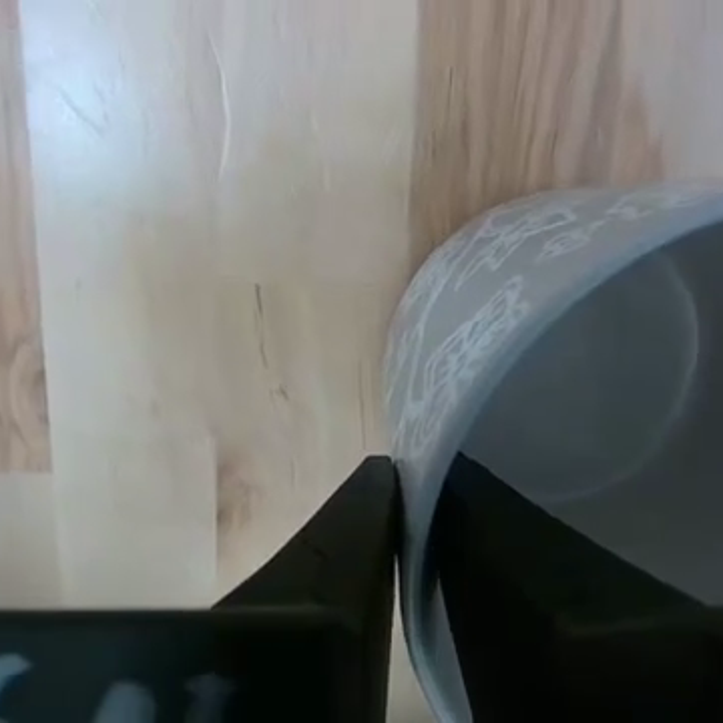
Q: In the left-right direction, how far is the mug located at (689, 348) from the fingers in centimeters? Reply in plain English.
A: 7.6 cm to the right to line up with the mug located at (689, 348).
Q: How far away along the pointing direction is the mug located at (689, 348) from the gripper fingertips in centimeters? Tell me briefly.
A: 6.0 cm forward.
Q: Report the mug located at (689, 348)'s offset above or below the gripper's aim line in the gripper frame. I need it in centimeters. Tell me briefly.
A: Jog 0.4 cm up.
